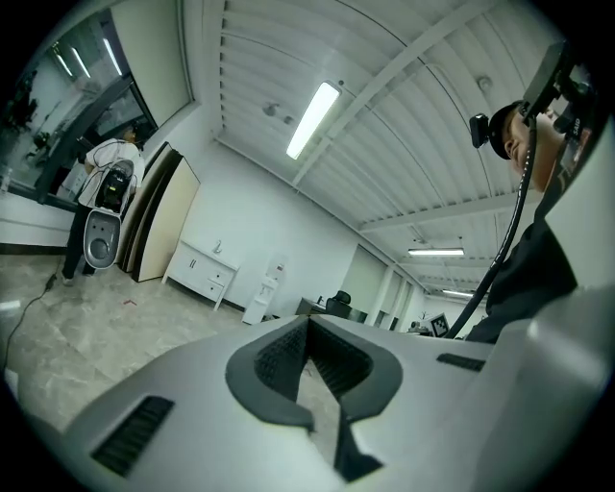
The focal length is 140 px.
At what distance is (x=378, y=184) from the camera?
2117 millimetres

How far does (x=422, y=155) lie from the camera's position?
1334 millimetres

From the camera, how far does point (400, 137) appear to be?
4.278ft

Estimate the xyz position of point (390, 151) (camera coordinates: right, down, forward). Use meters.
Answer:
(1.053, -1.221, 1.536)

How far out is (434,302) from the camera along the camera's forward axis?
167.93 inches

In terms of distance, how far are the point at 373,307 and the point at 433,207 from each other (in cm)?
337.7

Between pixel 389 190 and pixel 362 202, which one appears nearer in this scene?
pixel 389 190

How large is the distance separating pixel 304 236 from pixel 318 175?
1.319 meters

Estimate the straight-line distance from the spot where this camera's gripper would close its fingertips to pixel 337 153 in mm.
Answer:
2404

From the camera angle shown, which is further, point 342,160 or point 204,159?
point 204,159

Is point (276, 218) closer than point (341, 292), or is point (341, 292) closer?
point (341, 292)

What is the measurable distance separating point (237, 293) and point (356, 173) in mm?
3057

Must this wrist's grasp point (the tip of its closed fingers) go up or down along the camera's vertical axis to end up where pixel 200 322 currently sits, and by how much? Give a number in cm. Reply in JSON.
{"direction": "down", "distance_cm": 94.6}

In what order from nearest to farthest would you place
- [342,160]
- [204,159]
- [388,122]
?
[388,122] → [342,160] → [204,159]

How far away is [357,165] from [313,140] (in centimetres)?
77.4

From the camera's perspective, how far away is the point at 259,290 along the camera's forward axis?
235.4 cm

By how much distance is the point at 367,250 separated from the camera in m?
3.994

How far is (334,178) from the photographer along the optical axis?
253.4 centimetres

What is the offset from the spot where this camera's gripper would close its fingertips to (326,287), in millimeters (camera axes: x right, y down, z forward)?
(405, 939, 3245)

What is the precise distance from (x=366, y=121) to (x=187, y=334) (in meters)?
3.136

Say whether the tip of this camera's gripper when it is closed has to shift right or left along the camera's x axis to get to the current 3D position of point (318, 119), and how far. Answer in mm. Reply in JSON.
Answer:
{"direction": "right", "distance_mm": 92}

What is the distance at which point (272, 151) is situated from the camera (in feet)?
8.193

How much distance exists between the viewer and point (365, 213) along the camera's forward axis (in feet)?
10.236

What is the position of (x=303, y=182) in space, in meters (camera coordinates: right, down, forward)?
(-0.121, -1.383, 2.991)

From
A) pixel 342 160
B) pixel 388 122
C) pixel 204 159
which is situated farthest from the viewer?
pixel 204 159

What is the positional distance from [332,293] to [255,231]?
89.42 inches

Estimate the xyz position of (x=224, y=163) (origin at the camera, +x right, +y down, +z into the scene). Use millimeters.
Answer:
(-1753, -1712, 2545)
